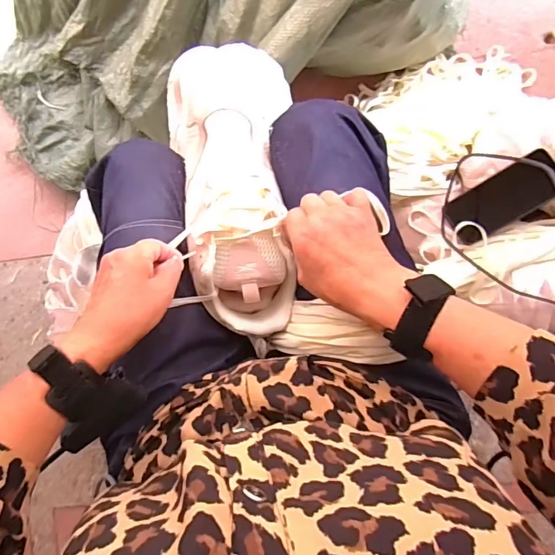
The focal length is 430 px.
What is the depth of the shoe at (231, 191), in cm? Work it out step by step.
Edges: (227, 44), (234, 332)
Physical span across the view ≈ 29.3 cm
Span in the image = √((234 - 227)² + (332 - 44)²) = 288 px
Depth = focal length · physical span / span in the image = 430 · 29.3 / 288 = 43.7 cm
